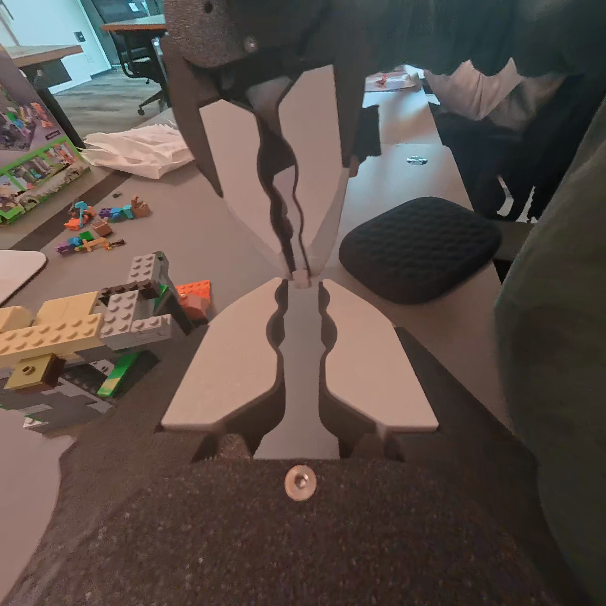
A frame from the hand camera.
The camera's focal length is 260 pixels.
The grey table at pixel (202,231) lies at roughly 14.2 inches from the camera.
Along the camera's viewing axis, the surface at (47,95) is 64.6 inches out.
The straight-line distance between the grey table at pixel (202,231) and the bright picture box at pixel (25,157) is 12.7 inches.
